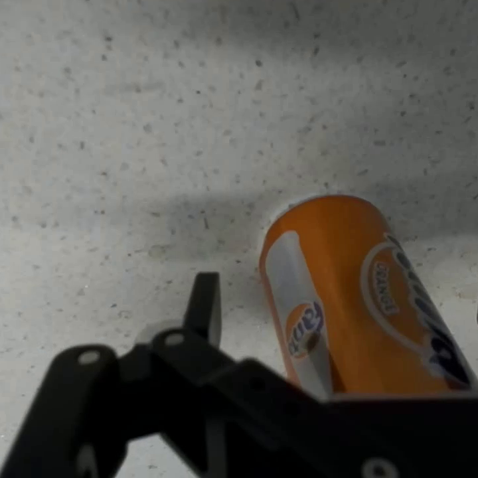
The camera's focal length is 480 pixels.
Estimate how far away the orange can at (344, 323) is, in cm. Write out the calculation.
Real size ≈ 5.4 cm
Endpoints: (283, 359), (420, 280)
Apparent size = √((420 − 283)² + (359 − 280)²) = 158 px
Depth = focal length × real size / apparent size = 480 × 5.4 / 158 = 16.4 cm
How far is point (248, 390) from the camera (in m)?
0.087
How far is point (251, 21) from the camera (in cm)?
14.4
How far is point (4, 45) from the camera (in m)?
0.137
